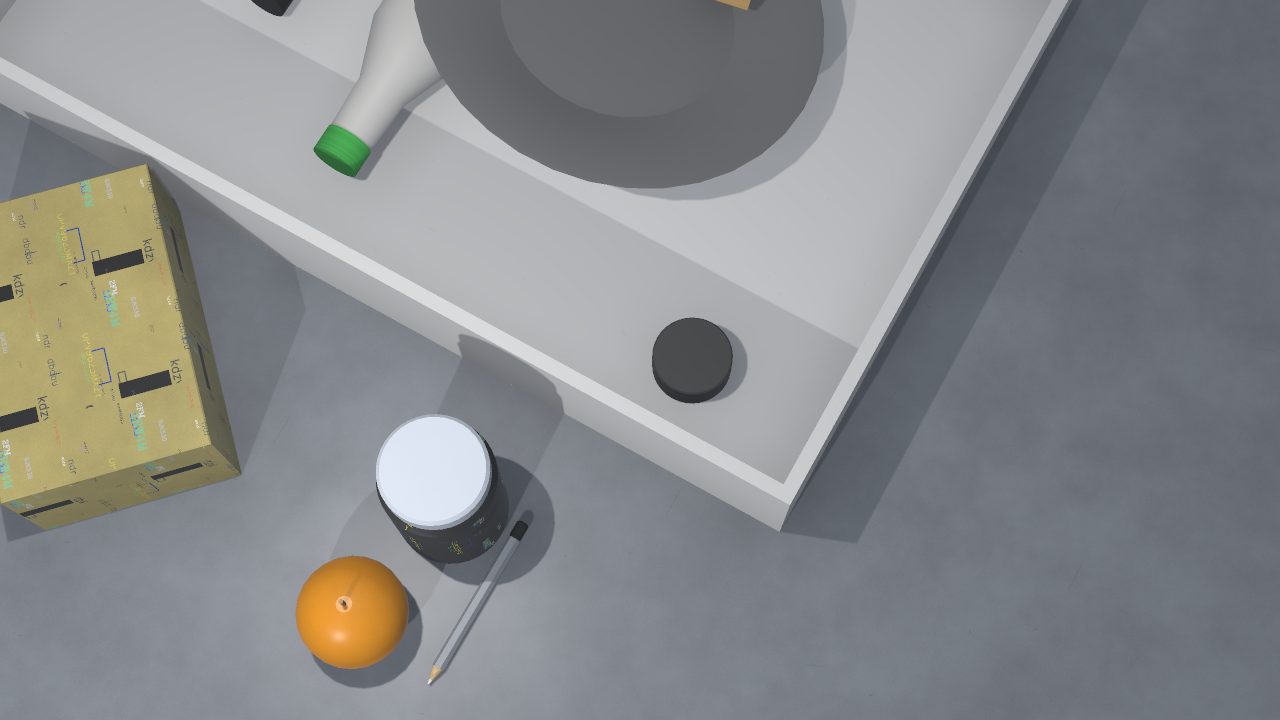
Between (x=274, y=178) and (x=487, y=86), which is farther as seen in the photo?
(x=274, y=178)

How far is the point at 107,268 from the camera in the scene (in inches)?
38.60

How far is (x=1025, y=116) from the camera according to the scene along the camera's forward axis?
1090 mm

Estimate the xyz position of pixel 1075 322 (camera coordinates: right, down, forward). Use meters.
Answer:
(0.265, -0.023, 1.050)

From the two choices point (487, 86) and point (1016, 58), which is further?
point (1016, 58)

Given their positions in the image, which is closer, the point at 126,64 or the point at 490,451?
the point at 490,451

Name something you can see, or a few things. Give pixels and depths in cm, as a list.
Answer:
- cylinder [692, 360]: 101.8 cm
- bottle [379, 87]: 104.3 cm

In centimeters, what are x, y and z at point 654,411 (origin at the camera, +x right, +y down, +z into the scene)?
(0.9, 3.1, 103.1)

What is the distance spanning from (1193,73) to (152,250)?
651mm

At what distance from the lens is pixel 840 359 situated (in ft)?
3.41

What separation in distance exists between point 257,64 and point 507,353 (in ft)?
0.92

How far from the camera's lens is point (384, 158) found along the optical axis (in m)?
1.08

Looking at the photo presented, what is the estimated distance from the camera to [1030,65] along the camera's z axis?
40.05 inches

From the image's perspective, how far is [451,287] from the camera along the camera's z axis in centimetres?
105.4

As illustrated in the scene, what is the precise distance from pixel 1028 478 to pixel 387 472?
37.9cm

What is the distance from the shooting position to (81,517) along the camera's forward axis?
101.0 centimetres

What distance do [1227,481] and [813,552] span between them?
0.819 ft

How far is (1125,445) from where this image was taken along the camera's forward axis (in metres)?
1.03
